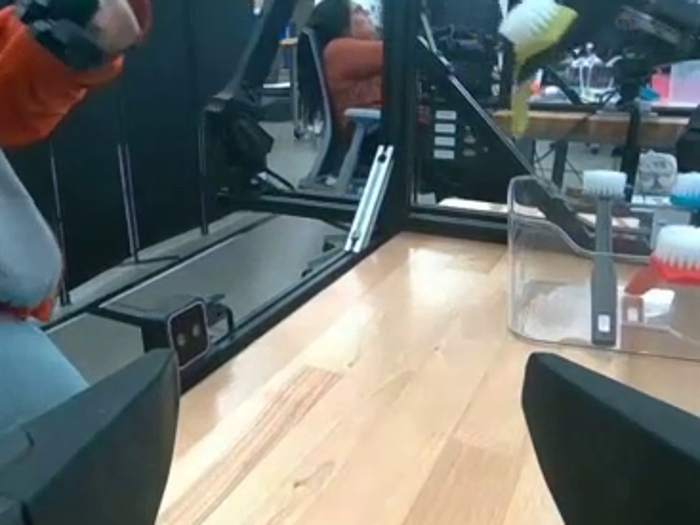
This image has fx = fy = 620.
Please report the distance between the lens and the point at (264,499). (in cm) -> 34.5 centimetres
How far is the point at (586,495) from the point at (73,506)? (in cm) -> 6.9 centimetres
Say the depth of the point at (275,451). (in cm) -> 38.6 centimetres
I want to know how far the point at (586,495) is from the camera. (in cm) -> 8.9 centimetres
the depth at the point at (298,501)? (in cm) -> 34.6 centimetres
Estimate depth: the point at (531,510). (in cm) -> 34.2 centimetres
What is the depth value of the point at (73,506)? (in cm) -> 6.5 centimetres
